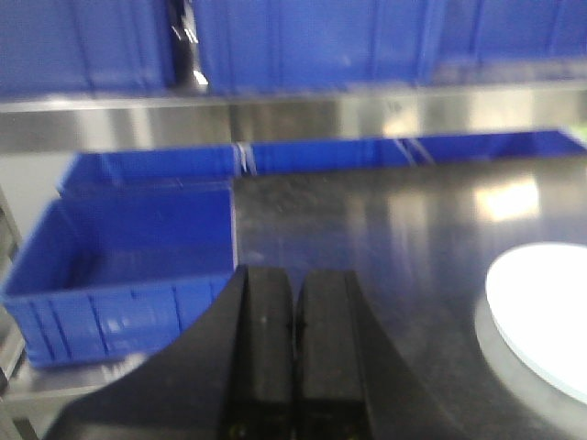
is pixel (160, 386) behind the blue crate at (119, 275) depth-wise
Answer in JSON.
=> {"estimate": false}
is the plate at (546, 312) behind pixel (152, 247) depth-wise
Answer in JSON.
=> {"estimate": false}
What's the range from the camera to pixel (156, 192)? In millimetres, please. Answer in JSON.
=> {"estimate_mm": 1068}
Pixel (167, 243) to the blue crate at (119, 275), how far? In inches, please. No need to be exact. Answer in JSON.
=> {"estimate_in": 5}
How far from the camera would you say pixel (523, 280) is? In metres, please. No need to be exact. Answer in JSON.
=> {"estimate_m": 0.42}
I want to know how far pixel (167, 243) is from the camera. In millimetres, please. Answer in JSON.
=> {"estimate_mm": 1142}
